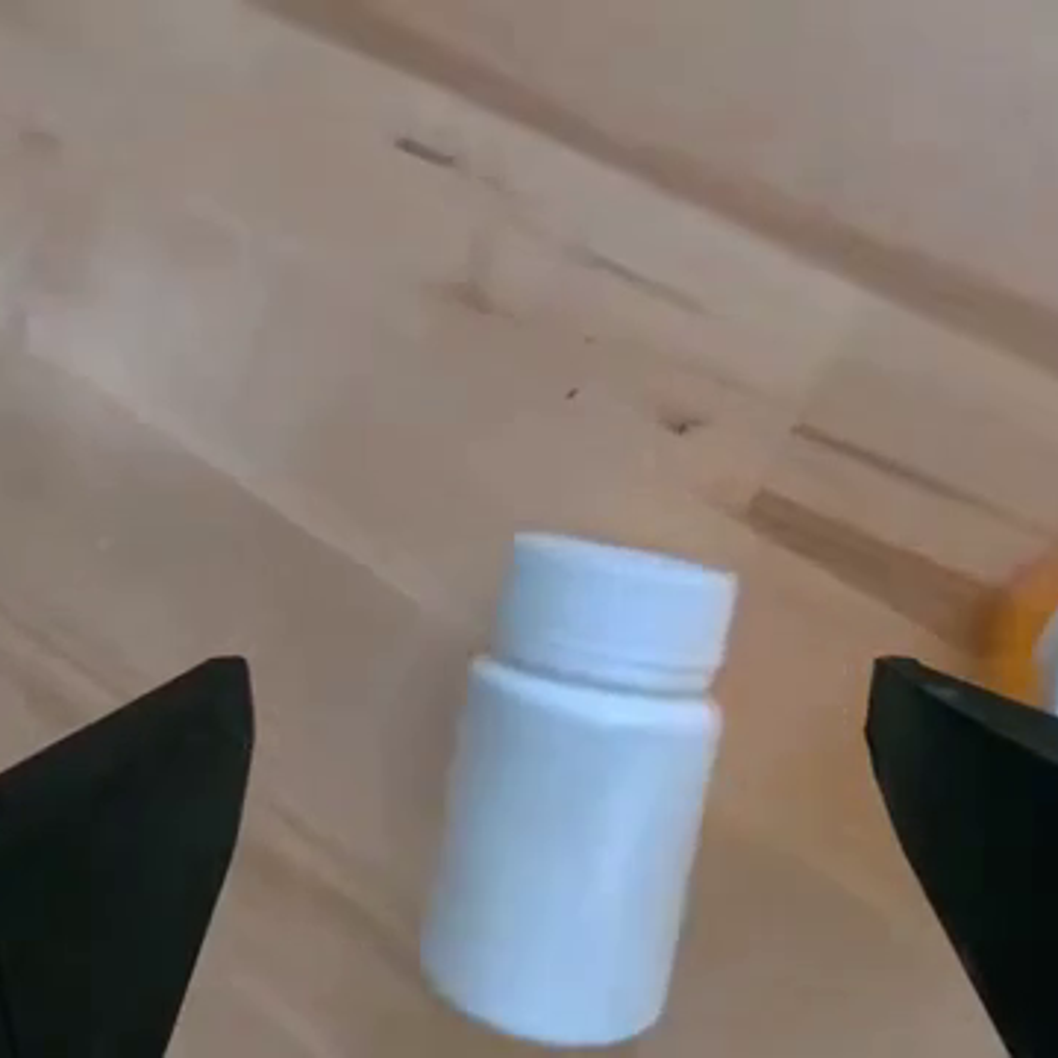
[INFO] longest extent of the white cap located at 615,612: 3.3 cm
